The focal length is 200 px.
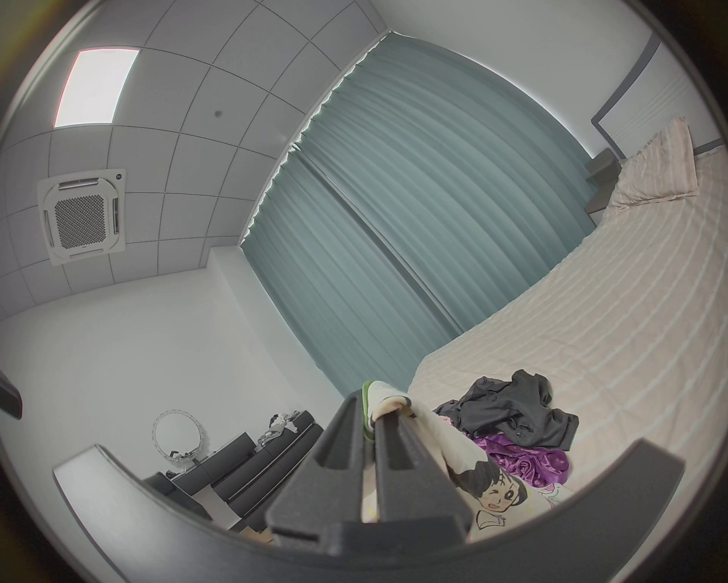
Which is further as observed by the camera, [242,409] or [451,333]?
[242,409]

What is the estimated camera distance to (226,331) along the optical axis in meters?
2.123

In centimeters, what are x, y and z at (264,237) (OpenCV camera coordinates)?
(-127.7, -69.9, 231.4)

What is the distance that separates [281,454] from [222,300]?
6.477 feet

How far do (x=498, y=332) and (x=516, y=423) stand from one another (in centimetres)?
64.2

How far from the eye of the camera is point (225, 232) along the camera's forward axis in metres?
2.251

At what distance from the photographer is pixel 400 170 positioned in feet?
4.634

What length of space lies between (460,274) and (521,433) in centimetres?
125.3

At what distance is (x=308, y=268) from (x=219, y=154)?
1491 millimetres

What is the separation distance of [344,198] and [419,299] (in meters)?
1.107

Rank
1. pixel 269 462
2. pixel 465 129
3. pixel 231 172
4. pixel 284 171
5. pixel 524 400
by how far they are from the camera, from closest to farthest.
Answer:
pixel 524 400, pixel 465 129, pixel 269 462, pixel 231 172, pixel 284 171

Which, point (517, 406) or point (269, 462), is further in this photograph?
point (269, 462)

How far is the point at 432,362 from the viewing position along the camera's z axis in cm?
117.5

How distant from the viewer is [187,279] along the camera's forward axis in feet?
6.929

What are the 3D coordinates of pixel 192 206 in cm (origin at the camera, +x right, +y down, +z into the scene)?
(-184.4, -91.9, 158.4)

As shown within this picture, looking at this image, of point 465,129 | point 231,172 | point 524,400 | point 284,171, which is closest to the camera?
point 524,400

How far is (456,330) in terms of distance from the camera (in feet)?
4.745

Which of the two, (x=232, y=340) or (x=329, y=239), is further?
(x=232, y=340)

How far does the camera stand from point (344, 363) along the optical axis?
2.082 meters

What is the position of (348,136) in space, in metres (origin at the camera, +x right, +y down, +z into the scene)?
(-0.137, -1.442, 1.536)

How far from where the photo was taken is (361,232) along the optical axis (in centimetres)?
168.5

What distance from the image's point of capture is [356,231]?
1704 mm

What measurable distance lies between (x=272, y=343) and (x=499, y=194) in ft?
8.383
